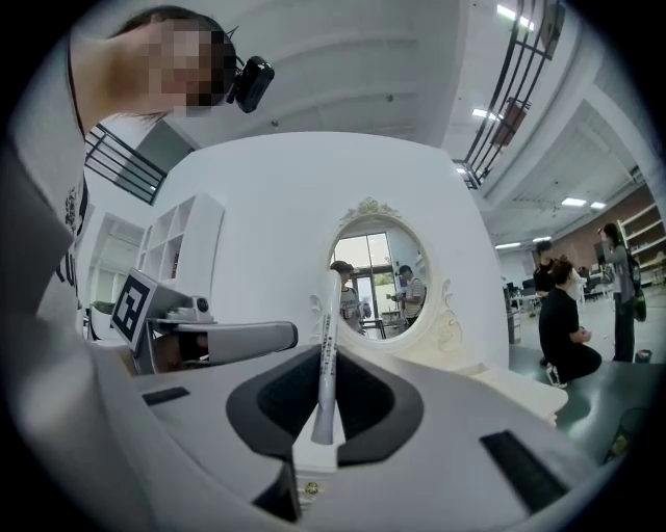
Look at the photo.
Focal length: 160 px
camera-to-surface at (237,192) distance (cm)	104.6
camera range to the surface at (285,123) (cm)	310.3
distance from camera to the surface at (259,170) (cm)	105.5
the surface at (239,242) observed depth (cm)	90.4
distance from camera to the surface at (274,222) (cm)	87.6
